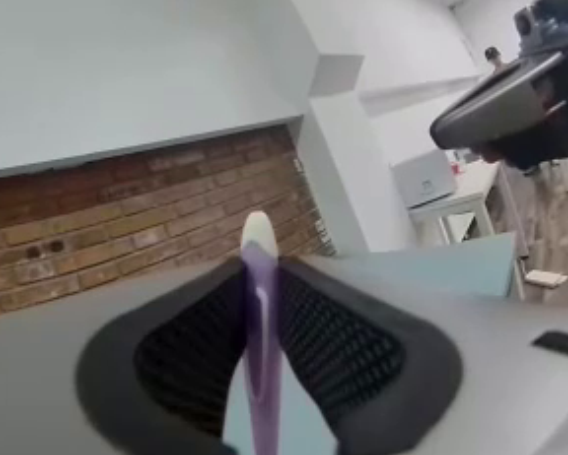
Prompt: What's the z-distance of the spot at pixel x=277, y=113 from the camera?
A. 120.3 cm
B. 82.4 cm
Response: A. 120.3 cm

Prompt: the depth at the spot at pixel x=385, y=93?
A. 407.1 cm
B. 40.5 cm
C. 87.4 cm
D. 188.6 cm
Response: D. 188.6 cm

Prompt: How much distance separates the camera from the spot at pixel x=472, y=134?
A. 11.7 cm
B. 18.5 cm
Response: B. 18.5 cm

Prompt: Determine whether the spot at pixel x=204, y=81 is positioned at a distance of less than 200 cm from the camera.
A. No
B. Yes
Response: B. Yes

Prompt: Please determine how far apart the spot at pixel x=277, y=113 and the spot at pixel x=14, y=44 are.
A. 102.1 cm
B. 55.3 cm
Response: A. 102.1 cm

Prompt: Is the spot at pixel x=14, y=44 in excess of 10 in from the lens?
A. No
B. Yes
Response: B. Yes

